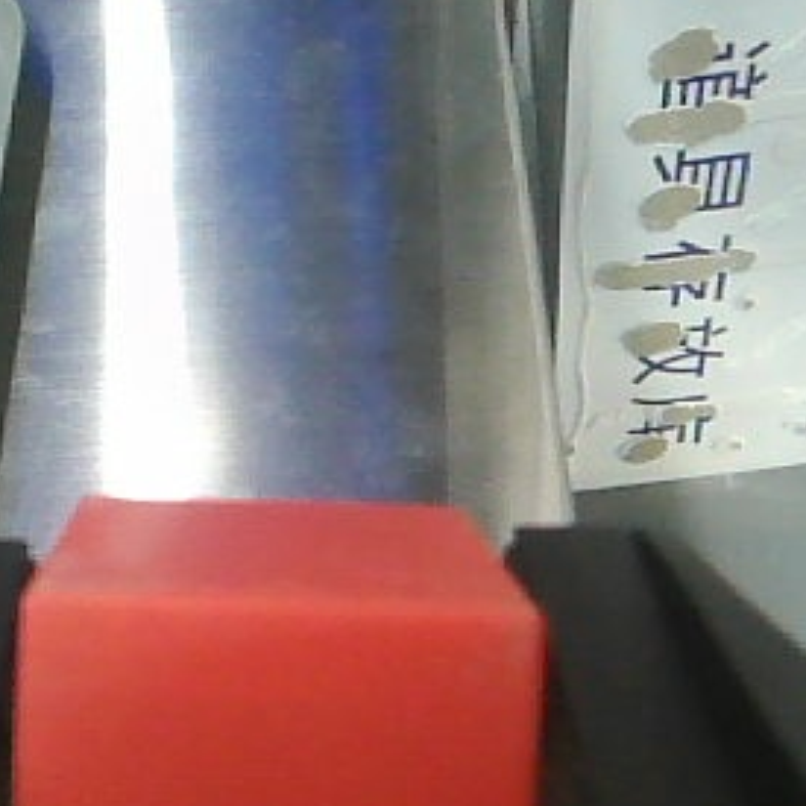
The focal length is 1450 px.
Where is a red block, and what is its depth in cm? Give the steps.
Location: (276, 742)
Edges: (16, 744), (534, 744)
Apparent size = 534 - 16 = 518 px
Actual size ~ 3.2 cm
Depth = focal length * actual size / apparent size = 1450 * 3.2 / 518 = 9.0 cm
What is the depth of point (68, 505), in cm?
32.5
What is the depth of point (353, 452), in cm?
32.6
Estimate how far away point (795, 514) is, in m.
1.176
